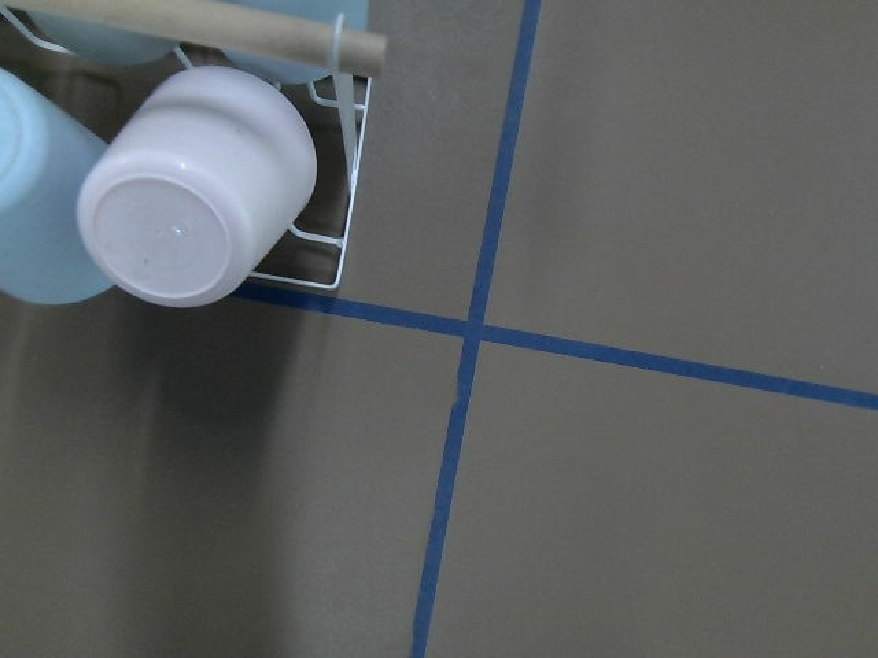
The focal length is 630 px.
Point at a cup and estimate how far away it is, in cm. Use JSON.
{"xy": [202, 181], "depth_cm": 20.1}
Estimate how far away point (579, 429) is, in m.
0.384
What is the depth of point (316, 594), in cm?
36.6
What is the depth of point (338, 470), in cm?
36.7
